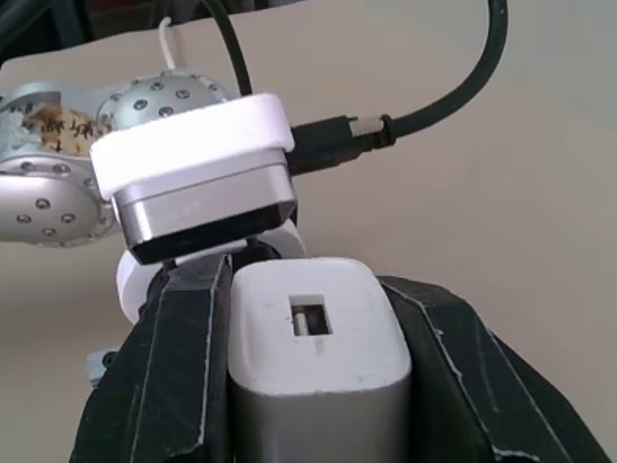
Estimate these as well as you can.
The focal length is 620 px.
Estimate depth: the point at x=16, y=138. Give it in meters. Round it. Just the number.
0.23
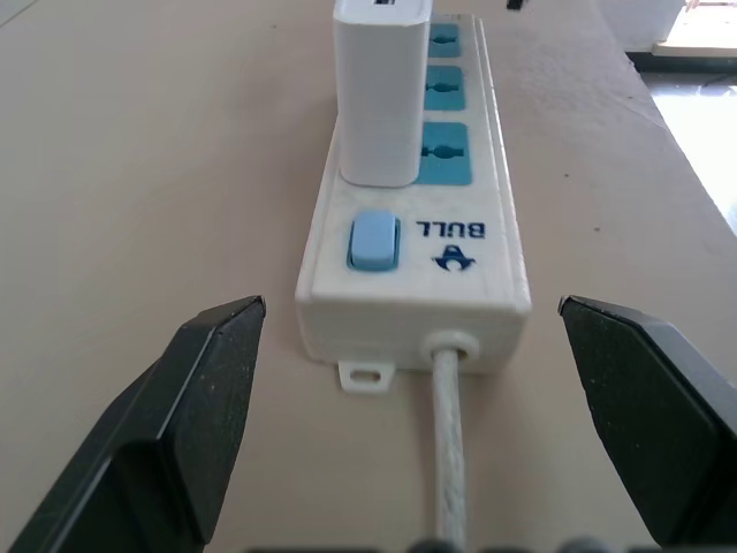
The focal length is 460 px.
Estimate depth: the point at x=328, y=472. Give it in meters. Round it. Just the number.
0.11
